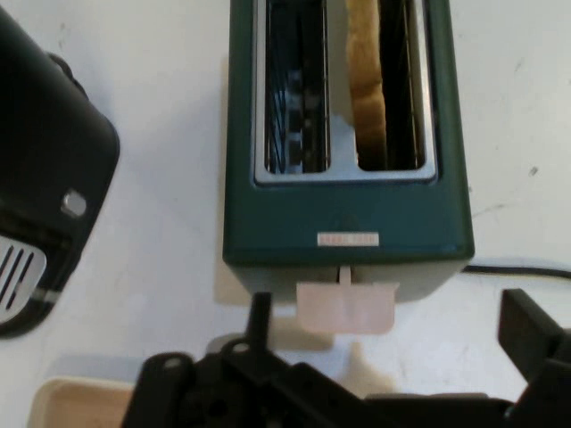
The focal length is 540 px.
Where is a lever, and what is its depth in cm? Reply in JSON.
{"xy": [345, 306], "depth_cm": 27.1}
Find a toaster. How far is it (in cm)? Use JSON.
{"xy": [348, 214], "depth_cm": 26.6}
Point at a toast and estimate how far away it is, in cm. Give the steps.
Location: (368, 85)
Endpoints: (349, 85), (382, 84)
Size in pixels = √((382 − 349)² + (85 − 84)²) = 33 px
Real size ≈ 1.6 cm
Distance from the camera = focal length × real size ÷ size in pixels = 540 × 1.6 ÷ 33 = 26.2 cm
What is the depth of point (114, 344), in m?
0.417
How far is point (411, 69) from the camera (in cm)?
29.7
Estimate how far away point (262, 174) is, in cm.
27.8
